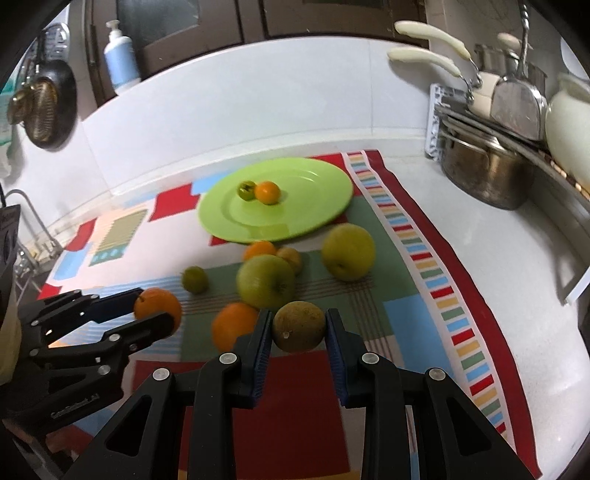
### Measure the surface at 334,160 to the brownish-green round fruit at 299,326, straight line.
about 34.6 centimetres

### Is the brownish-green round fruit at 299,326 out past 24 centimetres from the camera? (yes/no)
no

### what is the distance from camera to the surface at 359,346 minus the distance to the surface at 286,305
about -2.7 centimetres

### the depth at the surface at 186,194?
about 37.8 centimetres

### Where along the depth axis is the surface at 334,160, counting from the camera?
about 37.8 centimetres

